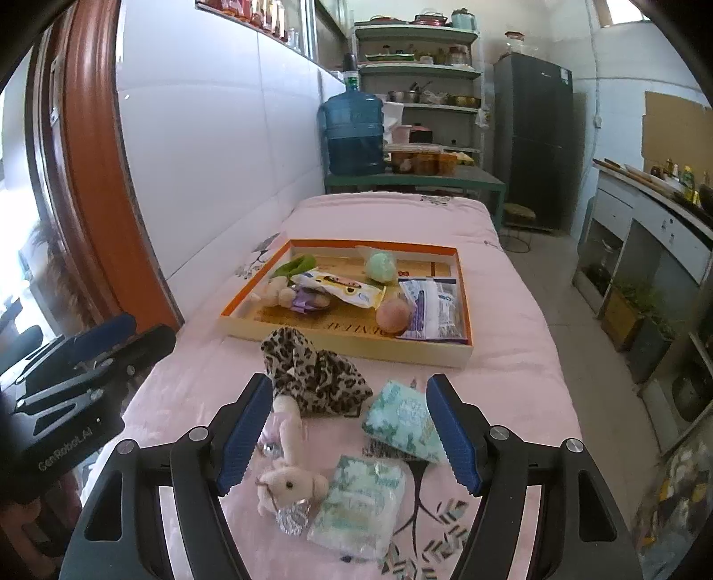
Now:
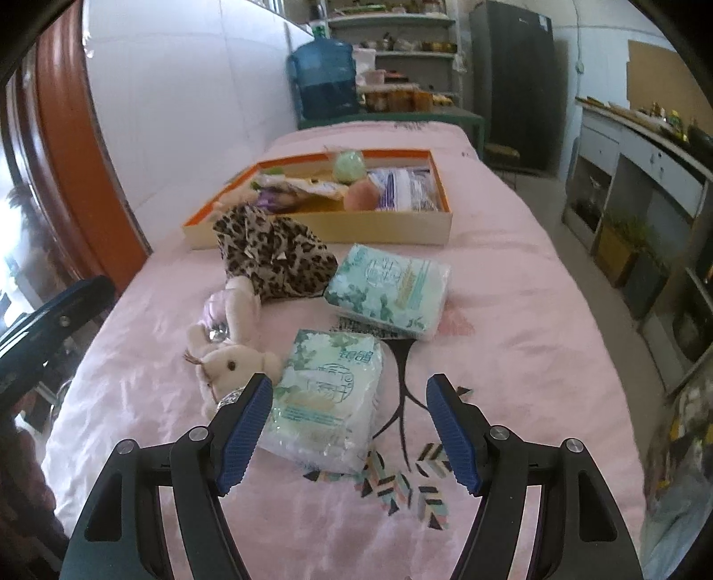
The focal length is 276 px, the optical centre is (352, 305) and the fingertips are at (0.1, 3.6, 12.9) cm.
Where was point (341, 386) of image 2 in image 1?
[375, 505]
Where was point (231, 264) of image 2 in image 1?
[277, 382]
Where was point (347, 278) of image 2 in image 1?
[382, 413]
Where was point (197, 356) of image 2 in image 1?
[259, 476]
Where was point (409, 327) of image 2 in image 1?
[427, 458]
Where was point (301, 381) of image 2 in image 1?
[345, 499]
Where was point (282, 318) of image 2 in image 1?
[323, 435]
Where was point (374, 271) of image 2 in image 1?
[405, 410]
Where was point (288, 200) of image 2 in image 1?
[323, 302]
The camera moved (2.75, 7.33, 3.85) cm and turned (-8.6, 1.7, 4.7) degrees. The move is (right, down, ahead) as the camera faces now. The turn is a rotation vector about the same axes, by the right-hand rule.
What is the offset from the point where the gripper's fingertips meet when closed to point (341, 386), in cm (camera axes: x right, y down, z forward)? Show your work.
Same point in image 1: (375, 505)
Lens distortion: too large to triangulate
Depth by eye ≈ 13.8 cm
Right of the camera ≈ -0.5 cm
Down from the camera ≈ 4.2 cm
From the fingertips = (right, down, depth) - fingertips = (-0.5, 4.2, 13.8) - (0.1, 3.6, 12.9) = (-0.6, 0.6, 0.9) cm
Between the fingers? maybe
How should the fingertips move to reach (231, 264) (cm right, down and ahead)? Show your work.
Same point in image 1: (277, 382)
Lens distortion: too large to triangulate
Depth by eye ≈ 20.8 cm
Right of the camera ≈ -9.9 cm
Down from the camera ≈ -3.4 cm
From the fingertips = (right, down, depth) - fingertips = (-9.9, -3.4, 20.8) - (0.1, 3.6, 12.9) = (-10.0, -7.0, 7.9) cm
Between the fingers? no
